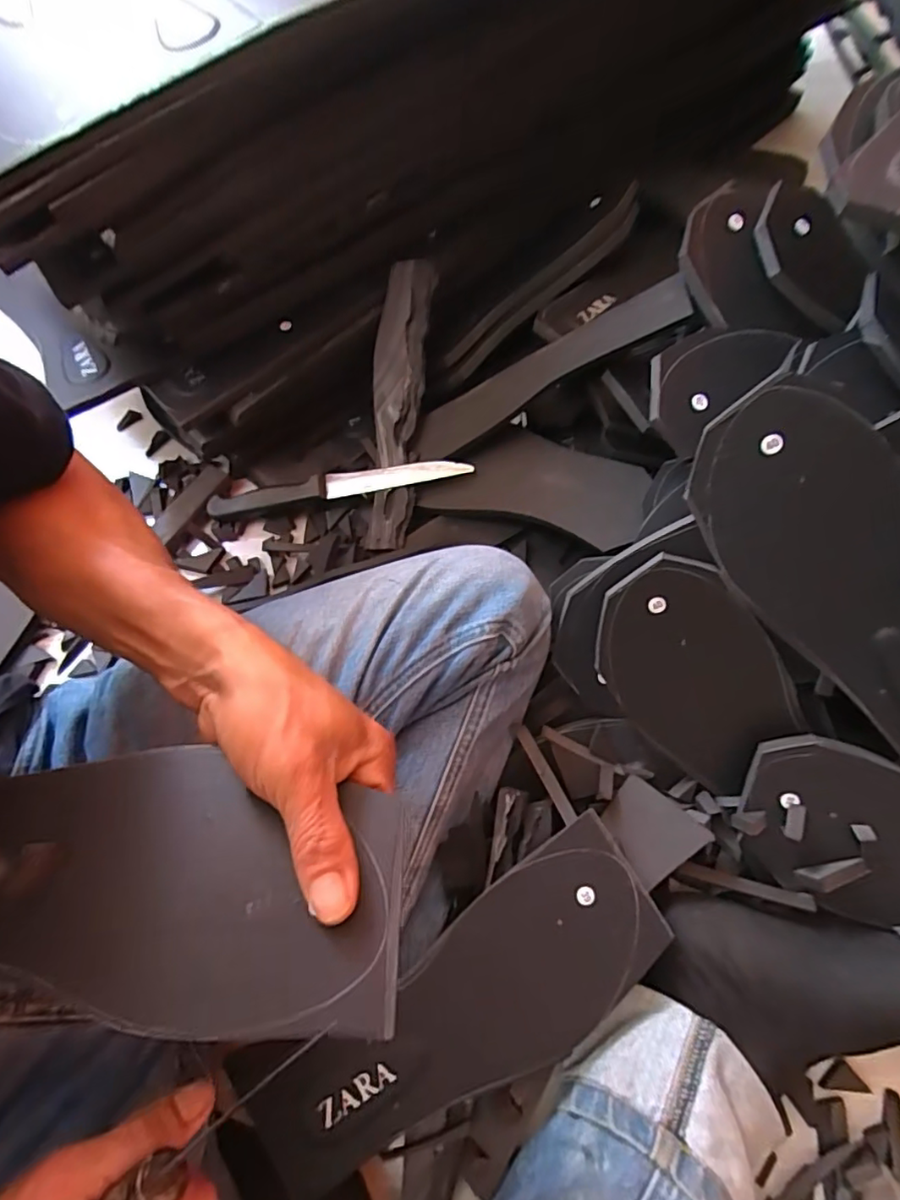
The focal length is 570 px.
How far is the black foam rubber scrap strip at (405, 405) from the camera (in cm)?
52.1
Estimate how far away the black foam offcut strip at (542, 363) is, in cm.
46.6
